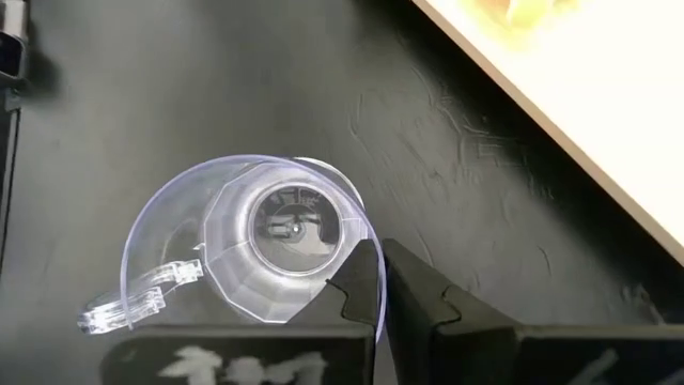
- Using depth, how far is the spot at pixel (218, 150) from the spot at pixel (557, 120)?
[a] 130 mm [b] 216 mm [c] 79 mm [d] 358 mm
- b
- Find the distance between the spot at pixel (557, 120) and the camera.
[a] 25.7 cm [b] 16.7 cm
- b
